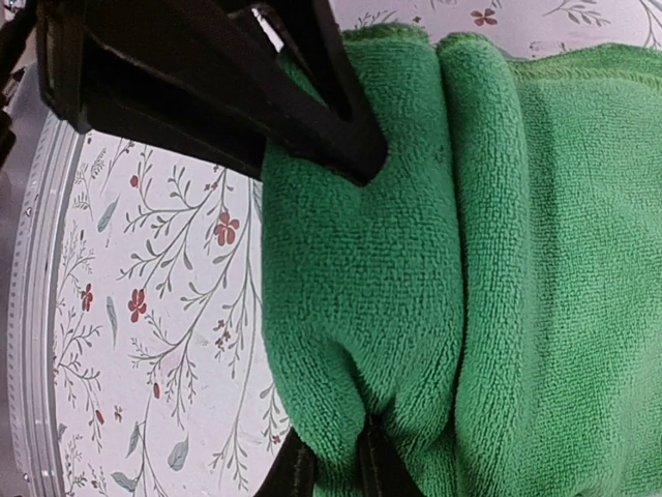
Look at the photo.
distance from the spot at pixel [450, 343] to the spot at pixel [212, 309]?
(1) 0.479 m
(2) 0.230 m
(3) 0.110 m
3
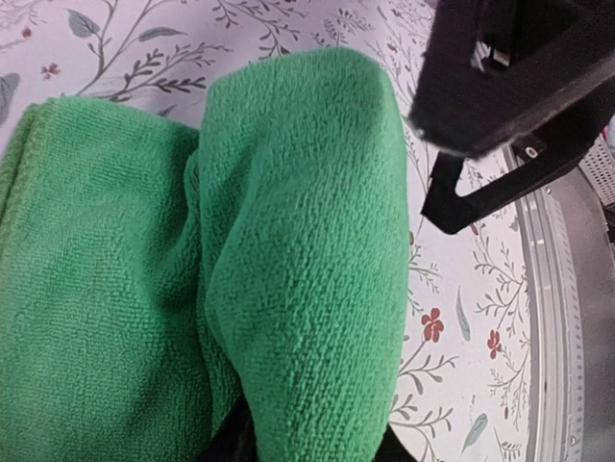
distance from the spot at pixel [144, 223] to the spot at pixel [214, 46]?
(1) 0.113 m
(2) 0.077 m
1
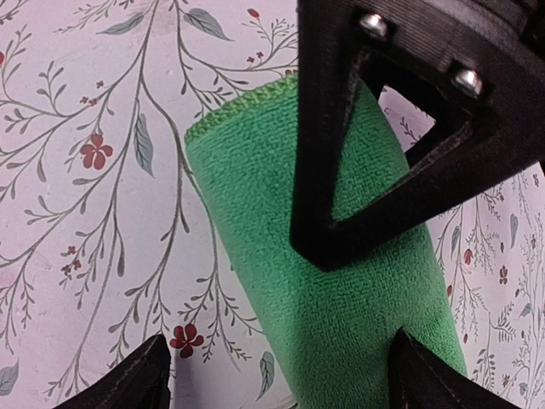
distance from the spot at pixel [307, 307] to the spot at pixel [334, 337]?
0.015 m
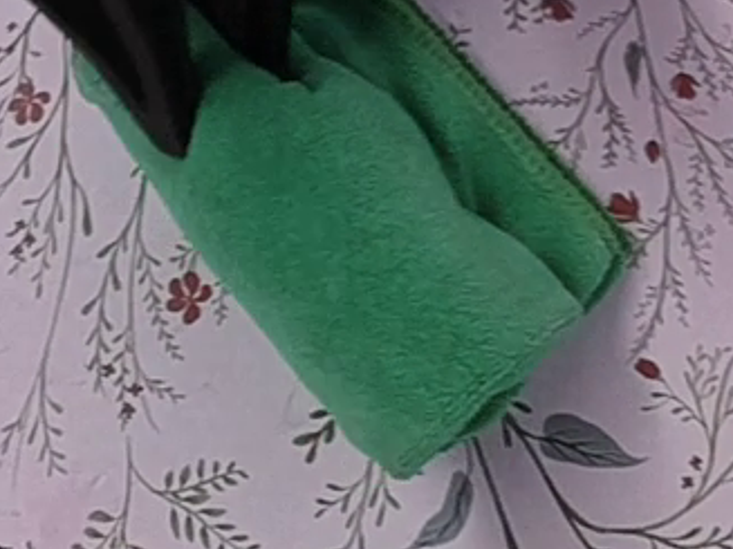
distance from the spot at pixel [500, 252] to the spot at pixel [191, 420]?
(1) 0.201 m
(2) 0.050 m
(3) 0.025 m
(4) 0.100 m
4
